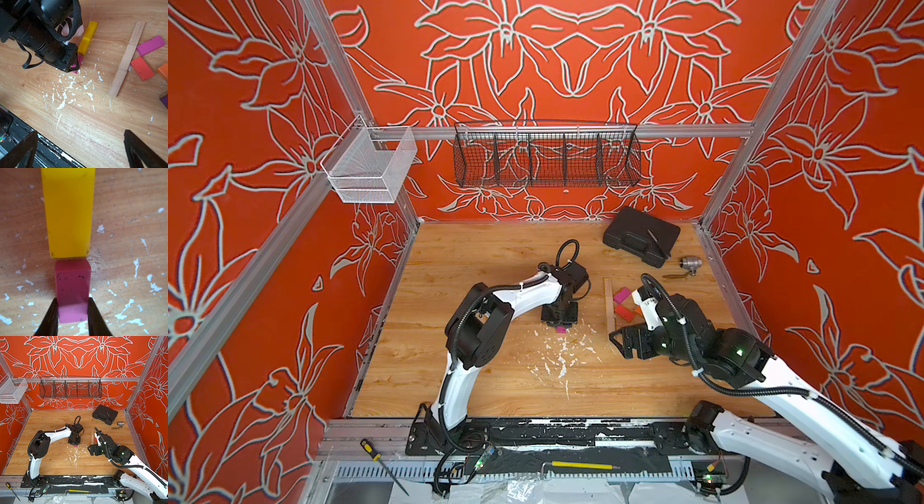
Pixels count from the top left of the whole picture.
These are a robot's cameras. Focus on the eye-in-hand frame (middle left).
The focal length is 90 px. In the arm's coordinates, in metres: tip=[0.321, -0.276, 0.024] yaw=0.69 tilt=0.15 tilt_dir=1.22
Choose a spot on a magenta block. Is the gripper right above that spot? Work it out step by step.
Magenta block: at (72, 282)
Where the gripper would land: (73, 302)
Gap right in the picture ≈ -0.002 m
Gap up in the picture ≈ 0.031 m
Picture right, in the arm's axes = (cos(yaw), sin(yaw)) = (cos(0.69), sin(0.69)) = (0.771, 0.637)
Picture up, in the arm's axes = (-sin(yaw), cos(yaw)) = (-0.637, 0.771)
Move = gap right × picture right + gap up × picture up = -0.002 × (0.771, 0.637) + 0.031 × (-0.637, 0.771) = (-0.021, 0.023) m
New position = tip + move = (0.321, -0.276) + (-0.021, 0.023) = (0.300, -0.253) m
Length of the move = √((-0.021)² + 0.023²) = 0.031 m
Lined up (within 0.02 m)? 0.031 ≥ 0.02, so no
